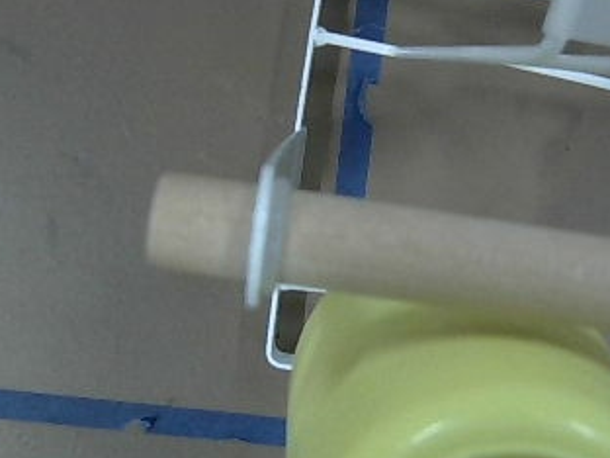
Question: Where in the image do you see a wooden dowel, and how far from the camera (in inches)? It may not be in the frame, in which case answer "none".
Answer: x=603, y=280, 4.8 inches

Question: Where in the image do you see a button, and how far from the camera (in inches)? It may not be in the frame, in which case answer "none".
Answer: none

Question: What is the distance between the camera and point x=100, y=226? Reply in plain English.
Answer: Around 11.8 inches.

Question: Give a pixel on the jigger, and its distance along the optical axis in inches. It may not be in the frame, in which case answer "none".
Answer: none

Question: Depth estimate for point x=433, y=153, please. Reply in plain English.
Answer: It's about 11.4 inches away.

